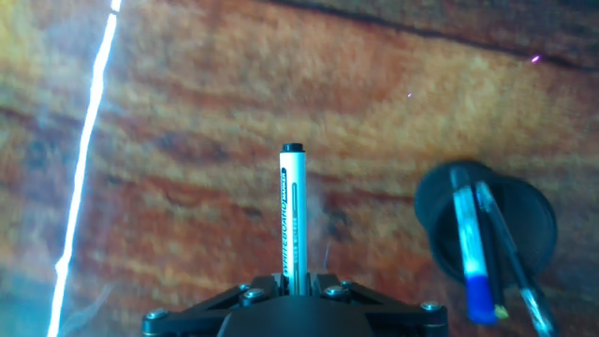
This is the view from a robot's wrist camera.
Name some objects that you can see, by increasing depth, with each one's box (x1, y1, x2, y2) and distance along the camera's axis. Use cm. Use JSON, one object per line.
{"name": "blue marker", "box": [450, 168, 497, 325], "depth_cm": 30.1}
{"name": "black pen holder", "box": [415, 161, 557, 287], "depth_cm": 33.3}

